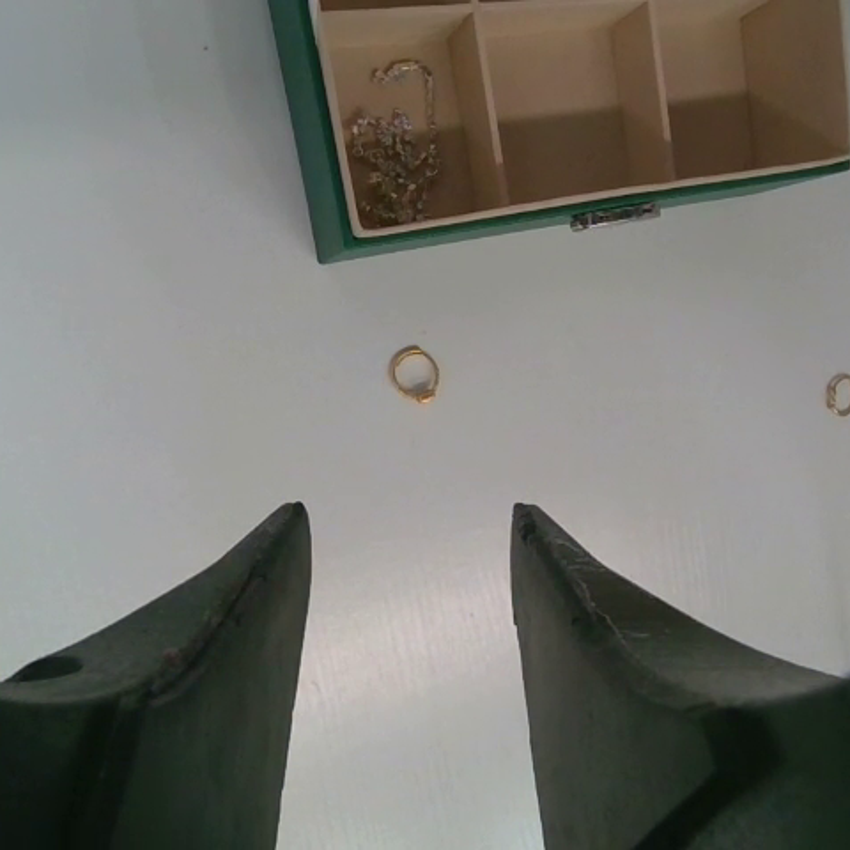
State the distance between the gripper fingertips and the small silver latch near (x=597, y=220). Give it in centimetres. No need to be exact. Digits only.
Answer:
21
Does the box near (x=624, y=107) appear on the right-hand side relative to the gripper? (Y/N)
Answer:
Y
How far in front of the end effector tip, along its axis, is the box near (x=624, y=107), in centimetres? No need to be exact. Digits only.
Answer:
26
